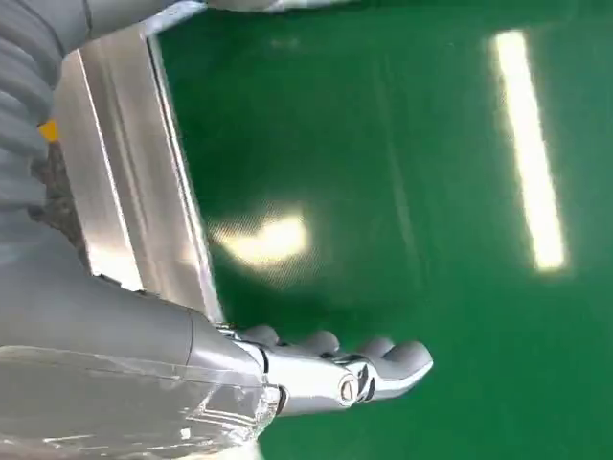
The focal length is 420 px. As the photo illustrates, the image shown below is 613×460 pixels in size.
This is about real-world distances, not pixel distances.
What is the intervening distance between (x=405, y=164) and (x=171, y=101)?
11.2 cm

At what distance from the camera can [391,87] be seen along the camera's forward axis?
0.188 meters

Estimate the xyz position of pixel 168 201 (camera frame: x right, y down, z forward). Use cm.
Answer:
(-6.4, -1.3, 19.4)

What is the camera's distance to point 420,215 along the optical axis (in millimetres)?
194

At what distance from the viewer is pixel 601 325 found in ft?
0.635

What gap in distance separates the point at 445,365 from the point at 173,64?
193 mm

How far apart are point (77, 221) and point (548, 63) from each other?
0.729ft

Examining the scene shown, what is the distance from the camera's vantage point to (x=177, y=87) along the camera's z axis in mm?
194

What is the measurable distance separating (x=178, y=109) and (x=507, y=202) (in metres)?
0.159

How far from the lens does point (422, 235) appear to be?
19.5 centimetres

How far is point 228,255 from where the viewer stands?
202mm

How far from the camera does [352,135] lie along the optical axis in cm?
19.1

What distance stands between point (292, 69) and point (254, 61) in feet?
0.058

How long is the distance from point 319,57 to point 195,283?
119mm

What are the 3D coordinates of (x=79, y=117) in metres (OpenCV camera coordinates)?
(-0.099, -0.049, 0.183)

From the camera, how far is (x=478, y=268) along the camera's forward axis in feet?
0.639

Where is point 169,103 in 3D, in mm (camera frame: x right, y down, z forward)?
(-63, -59, 193)

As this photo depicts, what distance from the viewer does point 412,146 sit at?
19.0 cm
